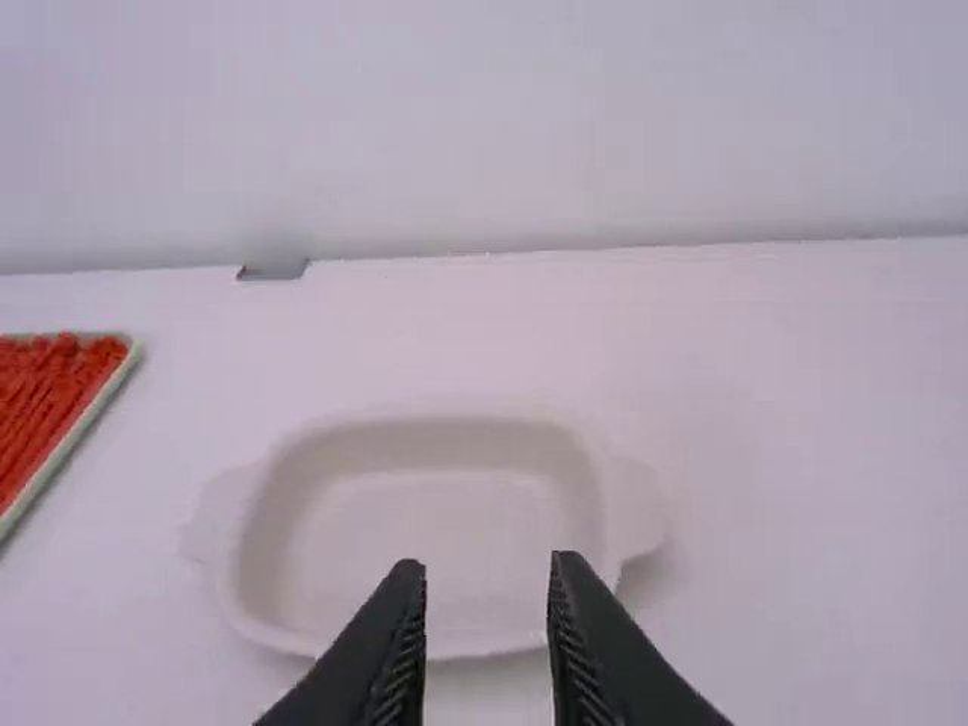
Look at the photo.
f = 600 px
[request] Is the dish at x=430, y=436 inside 410 mm of the manipulator's finger tips? (yes/no)
[reply] yes
